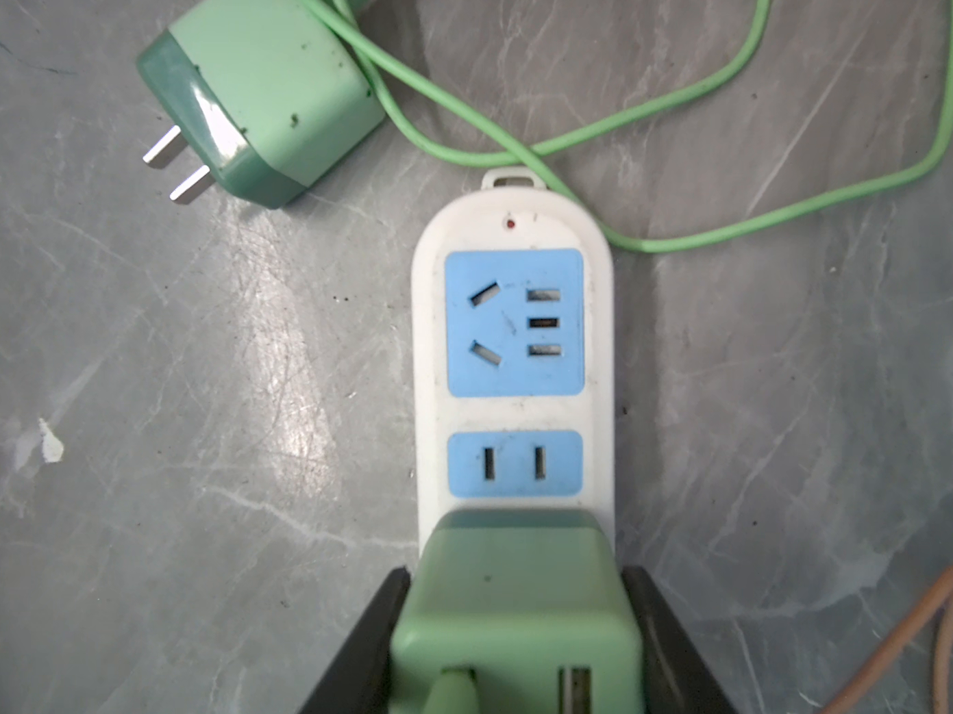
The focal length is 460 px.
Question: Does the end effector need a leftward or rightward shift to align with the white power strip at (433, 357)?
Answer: left

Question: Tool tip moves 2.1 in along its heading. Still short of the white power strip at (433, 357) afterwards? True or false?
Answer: false

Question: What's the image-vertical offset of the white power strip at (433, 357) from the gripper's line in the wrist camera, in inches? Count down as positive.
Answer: -1.2

